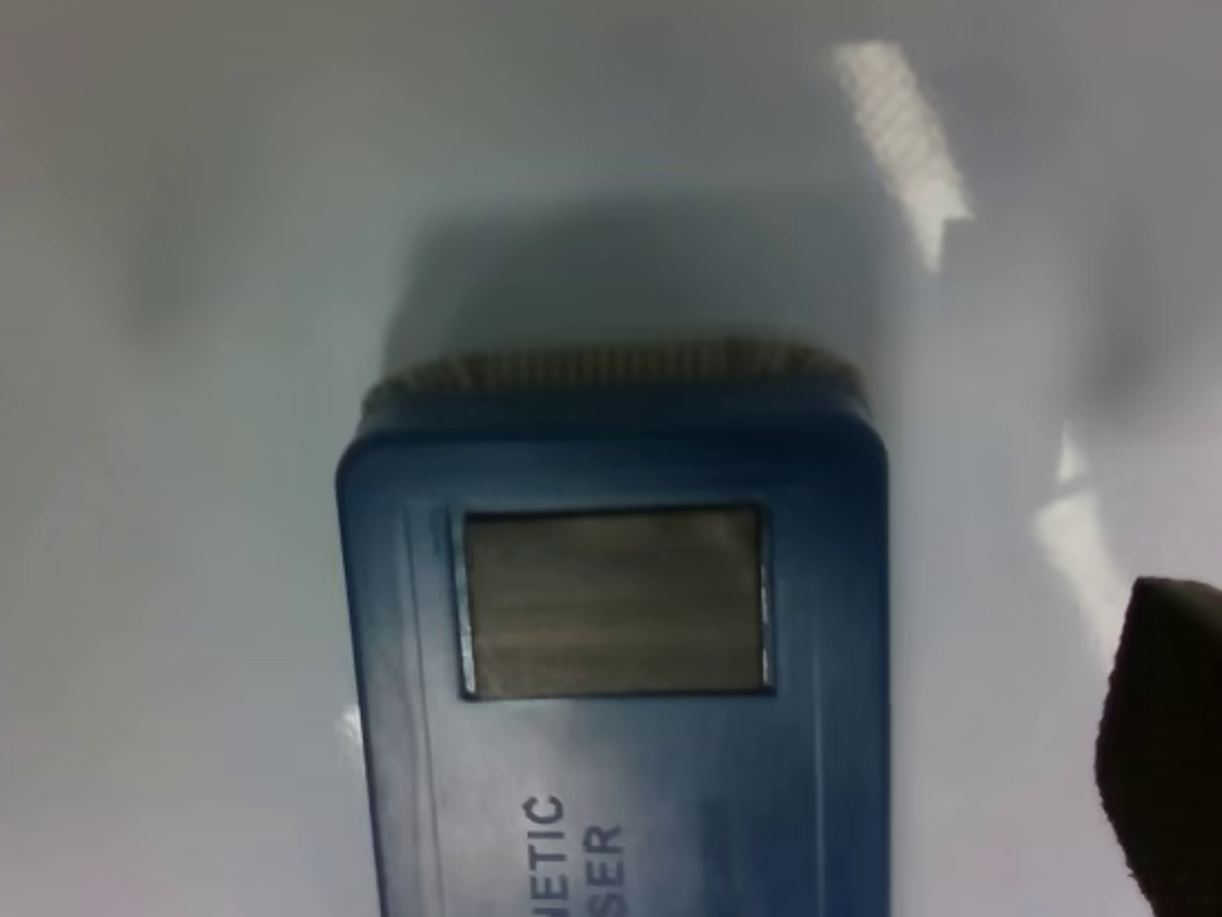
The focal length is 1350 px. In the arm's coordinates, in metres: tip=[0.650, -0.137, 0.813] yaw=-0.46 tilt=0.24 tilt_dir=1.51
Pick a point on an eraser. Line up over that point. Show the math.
Eraser: at (619, 628)
Where the gripper would land: (550, 635)
Offset right in the image: about 0.007 m
Offset up in the image: about 0.001 m
Image right, in the arm's axes = (cos(yaw), sin(yaw)) = (cos(-0.46), sin(-0.46)) = (0.896, -0.444)
Image up, in the arm's axes = (-sin(yaw), cos(yaw)) = (0.444, 0.896)
Move = offset right * image right + offset up * image up = 0.007 * (0.896, -0.444) + 0.001 * (0.444, 0.896) = (0.007, -0.002) m
Target = tip + move = (0.650, -0.137) + (0.007, -0.002) = (0.657, -0.139) m
Length of the move = sqrt(0.007^2 + (-0.002)^2) = 0.007 m
Lined up to begin with (within 0.02 m)? 0.007 < 0.02, so yes
